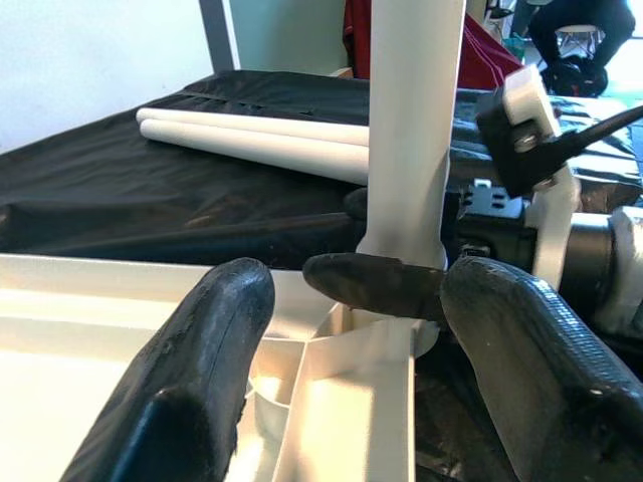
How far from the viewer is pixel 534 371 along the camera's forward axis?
6.7 cm

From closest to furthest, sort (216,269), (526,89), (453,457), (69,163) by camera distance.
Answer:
(216,269), (526,89), (453,457), (69,163)

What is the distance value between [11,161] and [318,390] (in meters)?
0.553

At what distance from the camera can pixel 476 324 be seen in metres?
0.086

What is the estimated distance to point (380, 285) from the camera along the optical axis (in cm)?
17.9

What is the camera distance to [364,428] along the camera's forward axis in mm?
195

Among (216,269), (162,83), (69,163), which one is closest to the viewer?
(216,269)

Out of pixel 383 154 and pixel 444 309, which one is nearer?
pixel 444 309

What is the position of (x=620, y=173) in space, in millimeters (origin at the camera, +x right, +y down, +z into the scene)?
(289, -67, 394)

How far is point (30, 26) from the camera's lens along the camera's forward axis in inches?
20.86

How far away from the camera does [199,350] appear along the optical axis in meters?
0.064

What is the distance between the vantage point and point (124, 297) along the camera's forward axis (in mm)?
272

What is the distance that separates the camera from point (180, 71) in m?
0.796

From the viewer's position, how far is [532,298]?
71mm

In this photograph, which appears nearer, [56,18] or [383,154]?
[383,154]

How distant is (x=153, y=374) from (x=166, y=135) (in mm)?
528

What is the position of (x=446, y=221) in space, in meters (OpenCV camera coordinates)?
(0.057, -0.009, 0.190)

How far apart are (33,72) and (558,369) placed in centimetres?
68.2

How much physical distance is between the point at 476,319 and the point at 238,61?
0.987 m

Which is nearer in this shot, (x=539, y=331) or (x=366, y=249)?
(x=539, y=331)

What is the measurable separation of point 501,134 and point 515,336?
10.6cm

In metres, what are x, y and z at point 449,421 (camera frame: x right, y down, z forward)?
(0.063, 0.092, 0.206)

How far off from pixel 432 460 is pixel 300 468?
0.063m
